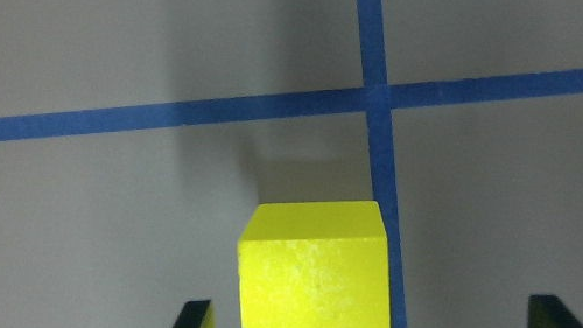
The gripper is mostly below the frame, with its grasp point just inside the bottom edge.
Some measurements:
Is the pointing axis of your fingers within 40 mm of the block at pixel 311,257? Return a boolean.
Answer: True
